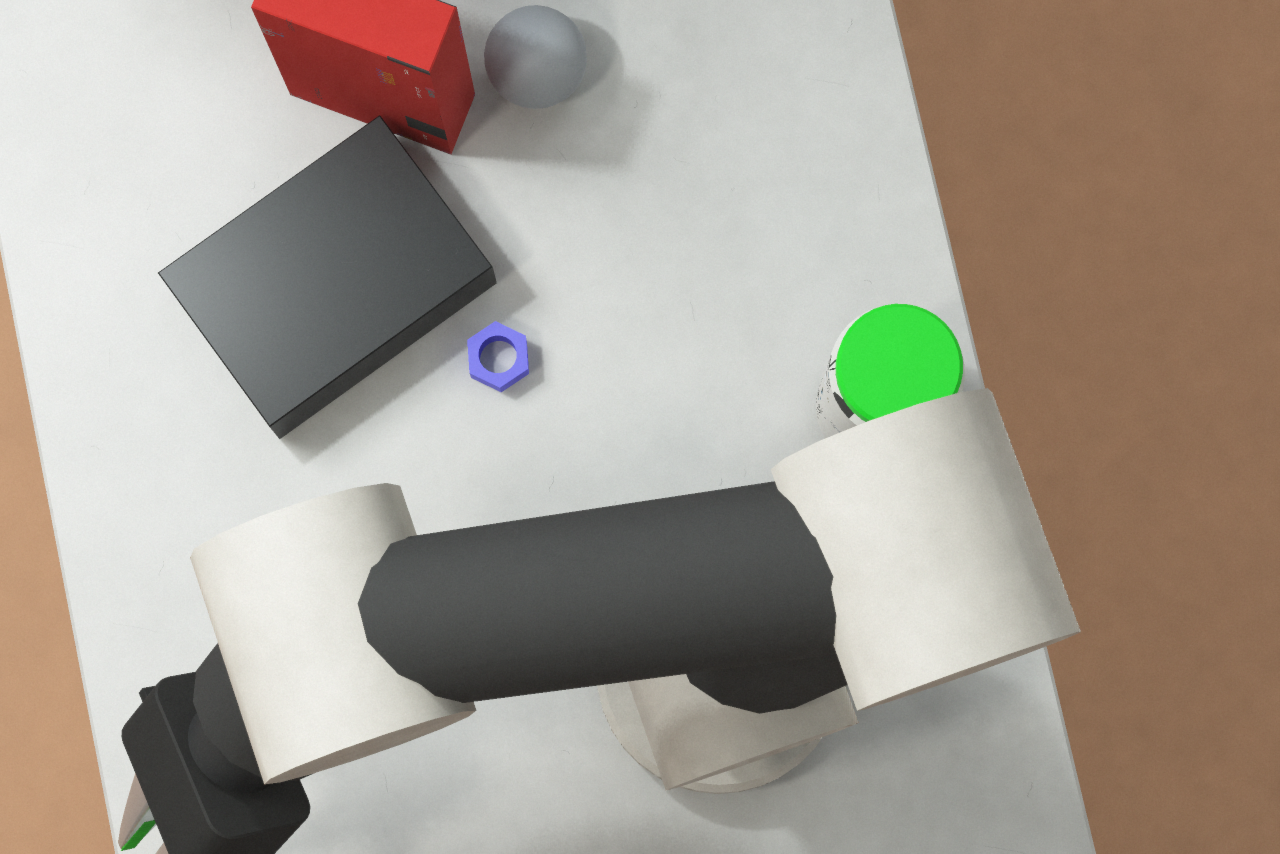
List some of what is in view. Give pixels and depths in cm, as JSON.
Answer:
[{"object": "nut", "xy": [490, 337], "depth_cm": 163.7}, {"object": "box", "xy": [329, 276], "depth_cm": 161.0}]

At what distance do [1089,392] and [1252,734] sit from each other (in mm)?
303

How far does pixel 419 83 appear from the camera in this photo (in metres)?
1.53

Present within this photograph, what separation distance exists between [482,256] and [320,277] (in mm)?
88

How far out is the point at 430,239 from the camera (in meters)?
1.61

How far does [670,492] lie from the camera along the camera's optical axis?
5.381 feet

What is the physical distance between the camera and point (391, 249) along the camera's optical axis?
5.291 feet

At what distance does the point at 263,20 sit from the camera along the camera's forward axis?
1520mm

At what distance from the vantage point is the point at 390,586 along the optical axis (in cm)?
131.2

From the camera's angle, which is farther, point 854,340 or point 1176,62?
point 1176,62

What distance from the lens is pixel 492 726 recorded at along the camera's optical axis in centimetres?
162.1

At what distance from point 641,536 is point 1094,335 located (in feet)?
4.01

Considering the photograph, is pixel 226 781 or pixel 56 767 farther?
pixel 56 767

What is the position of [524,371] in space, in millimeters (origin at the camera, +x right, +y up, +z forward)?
(-63, 30, 1634)

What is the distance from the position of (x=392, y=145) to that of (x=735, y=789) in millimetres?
393

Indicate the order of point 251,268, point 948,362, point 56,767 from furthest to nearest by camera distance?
1. point 56,767
2. point 251,268
3. point 948,362

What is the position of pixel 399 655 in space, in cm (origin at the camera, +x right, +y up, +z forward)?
(-10.5, -10.0, 130.9)

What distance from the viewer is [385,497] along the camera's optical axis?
134.2 centimetres
